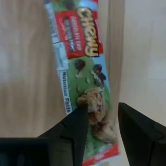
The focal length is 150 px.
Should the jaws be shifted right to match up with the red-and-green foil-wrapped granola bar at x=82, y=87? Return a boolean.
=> False
